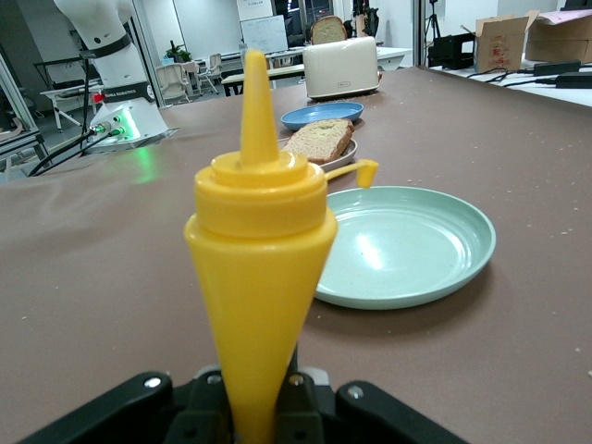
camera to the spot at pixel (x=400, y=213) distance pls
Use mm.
391 mm

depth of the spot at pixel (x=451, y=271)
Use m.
0.294 m

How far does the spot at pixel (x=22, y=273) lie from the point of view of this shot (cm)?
41.5 cm

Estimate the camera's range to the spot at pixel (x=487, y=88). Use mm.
972 mm

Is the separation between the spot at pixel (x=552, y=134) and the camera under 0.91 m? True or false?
True

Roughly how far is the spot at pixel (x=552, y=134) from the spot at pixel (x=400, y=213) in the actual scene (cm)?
36.9 cm

